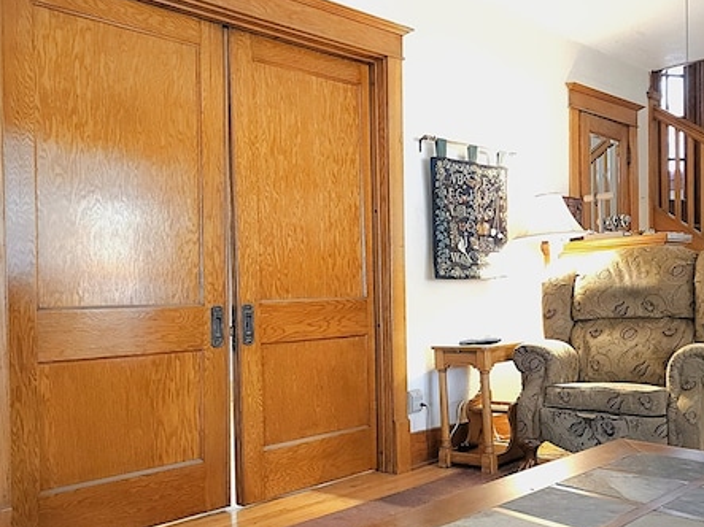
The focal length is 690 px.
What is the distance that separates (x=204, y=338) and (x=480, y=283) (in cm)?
186

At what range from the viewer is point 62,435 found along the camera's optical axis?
2468mm

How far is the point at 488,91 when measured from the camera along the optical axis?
13.8 feet

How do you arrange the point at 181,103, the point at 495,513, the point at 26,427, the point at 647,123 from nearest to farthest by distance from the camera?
the point at 495,513, the point at 26,427, the point at 181,103, the point at 647,123

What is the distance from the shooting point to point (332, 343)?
3.38m

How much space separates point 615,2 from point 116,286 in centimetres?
341

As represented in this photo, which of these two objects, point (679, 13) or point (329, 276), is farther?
point (679, 13)

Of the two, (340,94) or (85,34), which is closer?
(85,34)

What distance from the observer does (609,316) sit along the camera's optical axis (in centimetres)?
364

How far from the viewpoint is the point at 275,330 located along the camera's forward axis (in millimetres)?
3130

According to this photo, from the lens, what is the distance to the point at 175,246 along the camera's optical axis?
2.81m

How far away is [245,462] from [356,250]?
1.19m

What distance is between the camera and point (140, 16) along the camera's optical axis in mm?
2760

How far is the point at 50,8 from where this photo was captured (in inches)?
99.4

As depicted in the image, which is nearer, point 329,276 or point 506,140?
point 329,276

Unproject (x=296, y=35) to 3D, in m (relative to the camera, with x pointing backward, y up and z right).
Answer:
(-3.21, 1.04, -0.26)

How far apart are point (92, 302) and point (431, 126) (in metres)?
2.09

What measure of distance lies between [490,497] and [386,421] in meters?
1.91

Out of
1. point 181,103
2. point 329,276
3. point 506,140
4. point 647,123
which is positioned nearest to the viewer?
point 181,103

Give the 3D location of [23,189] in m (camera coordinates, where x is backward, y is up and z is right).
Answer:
(-2.42, 0.26, -1.16)

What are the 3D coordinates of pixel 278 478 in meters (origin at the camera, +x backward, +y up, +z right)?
(-3.09, -0.98, -0.33)

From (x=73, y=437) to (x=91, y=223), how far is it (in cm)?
80

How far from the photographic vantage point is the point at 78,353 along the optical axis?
2.52 meters
